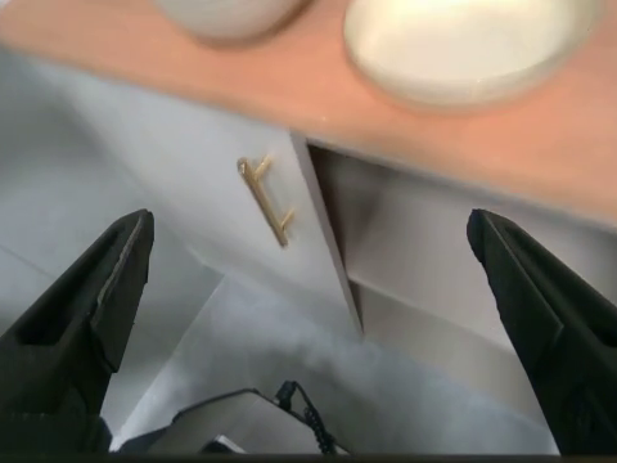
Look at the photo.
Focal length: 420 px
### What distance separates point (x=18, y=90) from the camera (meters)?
0.453 m, roughly.

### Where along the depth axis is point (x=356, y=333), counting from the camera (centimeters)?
91.0 cm or so.

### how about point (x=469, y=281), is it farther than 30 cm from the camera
Yep.

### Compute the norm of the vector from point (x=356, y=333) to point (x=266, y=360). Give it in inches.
10.2 in or so.

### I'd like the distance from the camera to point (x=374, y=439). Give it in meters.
Roughly 0.915 m.

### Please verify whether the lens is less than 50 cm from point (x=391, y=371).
Nope.

